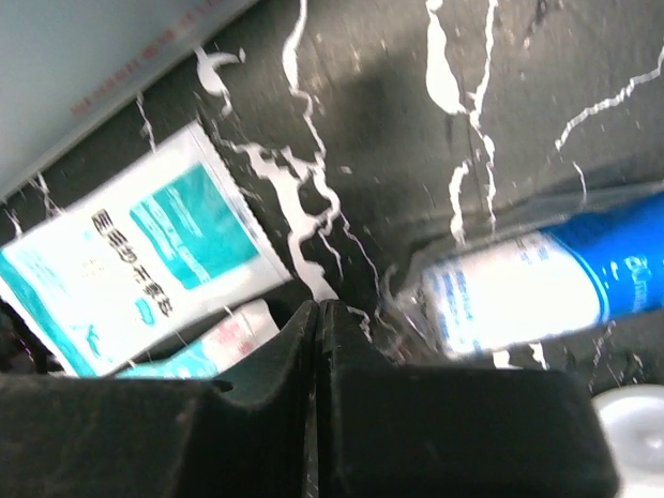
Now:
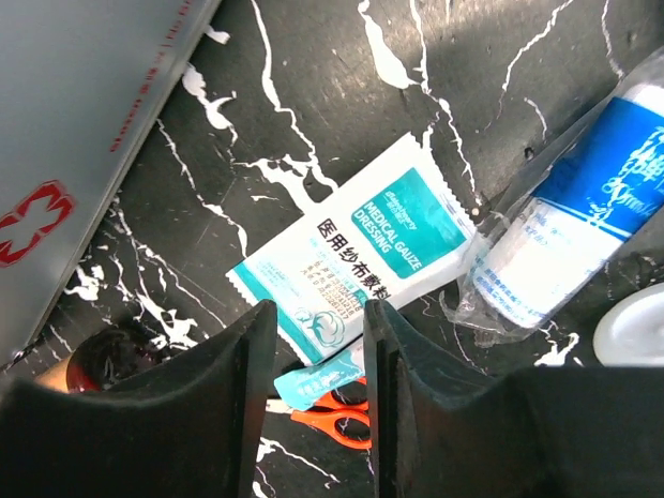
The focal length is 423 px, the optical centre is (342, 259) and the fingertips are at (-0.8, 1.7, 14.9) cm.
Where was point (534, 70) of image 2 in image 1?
[593, 135]
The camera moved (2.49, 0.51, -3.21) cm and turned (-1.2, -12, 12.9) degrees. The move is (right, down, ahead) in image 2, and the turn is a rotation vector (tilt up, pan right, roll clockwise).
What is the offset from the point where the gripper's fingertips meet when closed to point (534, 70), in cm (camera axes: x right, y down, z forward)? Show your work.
Match in image 1: (593, 135)
Lens distortion: small
With the camera's turn undone = (593, 135) rotated by (1.2, 12, -12.9) degrees = (690, 31)
Shift in x = 690 - 534 = 156 px
Pixels from centre = 690 - 342 = 348 px
Depth = (focal length * move right - pixels from centre * move ahead) / shift = (423 * 2.49 - 348 * (-3.21)) / 156 = (1053.27 - (-1117.08)) / 156 = 2170.35 / 156 = 13.9 cm
Right of the camera = (x - centre x) * depth / focal length = (534 - 342) * 13.9 / 423 = 6.3 cm
Down from the camera = (y - centre y) * depth / focal length = (70 - 259) * 13.9 / 423 = -6.2 cm
Offset = (right, down, depth) - fingertips = (6.3, -6.2, 13.9) - (-0.8, 1.7, 14.9) = (7.1, -7.9, -1.0) cm
Would closing now pinch that exact spot? no
